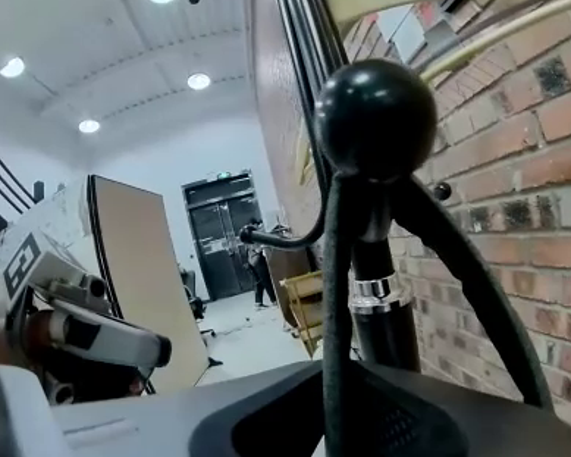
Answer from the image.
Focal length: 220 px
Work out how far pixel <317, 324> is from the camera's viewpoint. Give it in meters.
I'd estimate 1.540 meters.
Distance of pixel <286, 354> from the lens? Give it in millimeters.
Its depth is about 1952 millimeters.
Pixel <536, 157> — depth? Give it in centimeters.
18.4 centimeters.
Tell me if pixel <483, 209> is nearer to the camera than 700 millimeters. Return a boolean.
True
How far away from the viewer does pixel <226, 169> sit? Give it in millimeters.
Its depth is about 5830 millimeters.
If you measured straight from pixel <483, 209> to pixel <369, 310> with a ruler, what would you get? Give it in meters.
Roughly 0.345 meters in a straight line.
